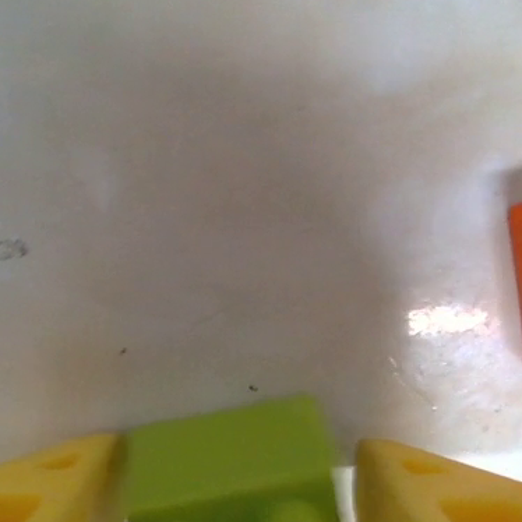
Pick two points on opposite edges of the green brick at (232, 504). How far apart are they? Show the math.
True size ≈ 2.9 cm
Opposite edges: (128, 517), (333, 493)
Size in pixels = √((333 − 128)² + (517 − 493)²) = 206 px
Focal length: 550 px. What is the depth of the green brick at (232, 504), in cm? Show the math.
Distance from the camera = focal length × true size / size in pixels = 550 × 2.9 / 206 = 7.7 cm
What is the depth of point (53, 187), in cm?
7.7
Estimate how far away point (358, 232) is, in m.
0.083
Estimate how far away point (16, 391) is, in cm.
8.7
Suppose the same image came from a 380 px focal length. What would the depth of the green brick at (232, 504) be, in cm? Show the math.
Distance from the camera = focal length × true size / size in pixels = 380 × 2.9 / 206 = 5.3 cm
